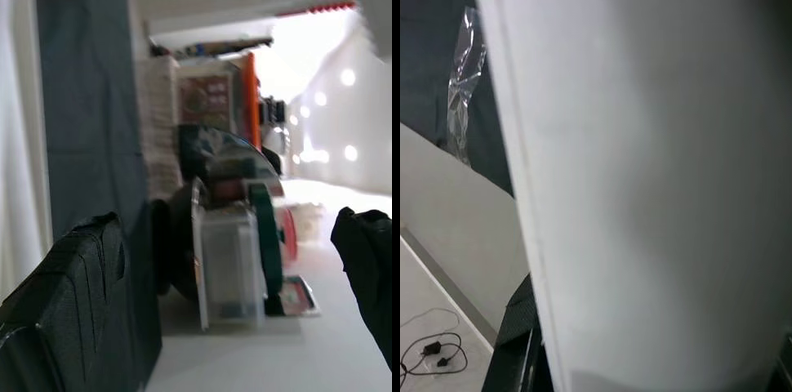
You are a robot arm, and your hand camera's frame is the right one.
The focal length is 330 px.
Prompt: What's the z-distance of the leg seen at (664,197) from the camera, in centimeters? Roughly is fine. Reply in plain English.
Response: The leg seen at (664,197) has a depth from the camera of 5 centimeters.

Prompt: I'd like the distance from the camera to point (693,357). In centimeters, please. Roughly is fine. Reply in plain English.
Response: The distance from the camera to point (693,357) is 6 centimeters.

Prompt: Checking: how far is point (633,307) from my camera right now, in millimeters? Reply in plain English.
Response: Along the camera's viewing axis, point (633,307) is 56 millimeters out.

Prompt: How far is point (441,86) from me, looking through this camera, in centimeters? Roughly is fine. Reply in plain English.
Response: Measured from the camera, point (441,86) is 44 centimeters away.

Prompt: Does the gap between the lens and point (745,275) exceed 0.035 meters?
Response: Yes.

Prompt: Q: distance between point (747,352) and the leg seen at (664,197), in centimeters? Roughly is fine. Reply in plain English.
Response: The distance from point (747,352) to the leg seen at (664,197) is 4 centimeters.

